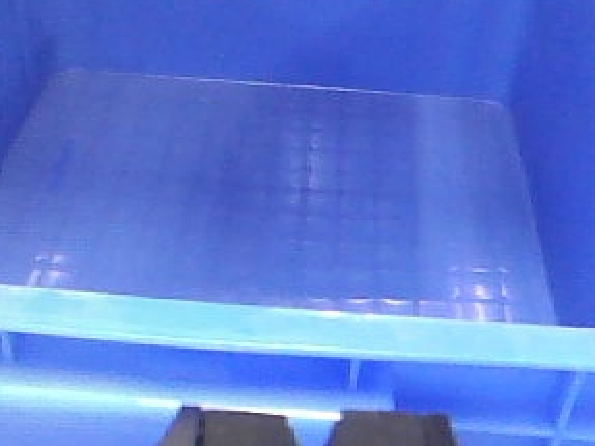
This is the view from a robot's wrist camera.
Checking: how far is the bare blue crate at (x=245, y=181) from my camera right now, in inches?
22.7 inches.
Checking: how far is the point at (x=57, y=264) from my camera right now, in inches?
19.9 inches.
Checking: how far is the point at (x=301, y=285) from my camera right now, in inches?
19.9 inches.
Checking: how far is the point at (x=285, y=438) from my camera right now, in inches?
4.5 inches.
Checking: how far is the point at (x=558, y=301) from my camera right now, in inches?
18.9 inches.
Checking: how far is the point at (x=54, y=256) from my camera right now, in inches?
20.2 inches.
